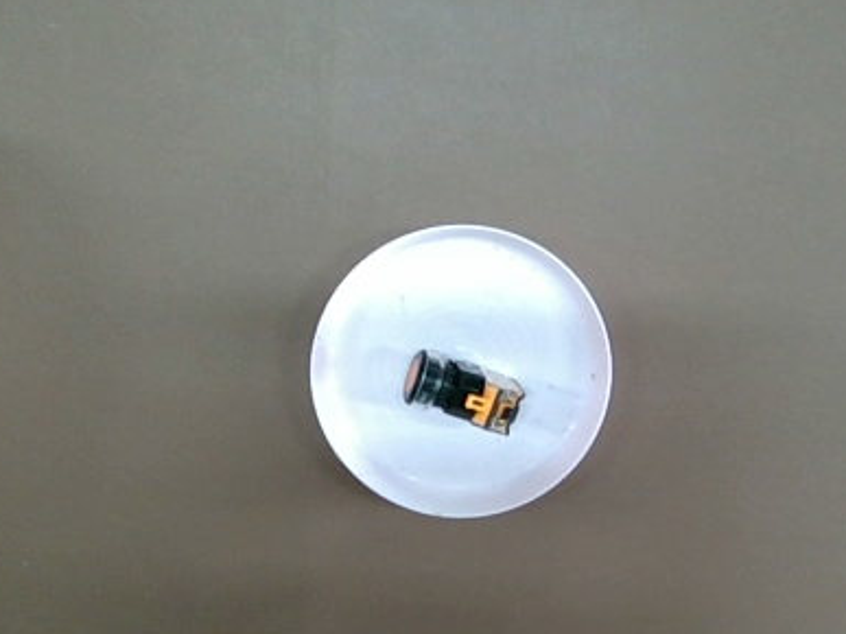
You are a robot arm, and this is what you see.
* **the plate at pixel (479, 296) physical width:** 186 millimeters.
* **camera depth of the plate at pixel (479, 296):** 524 millimeters.
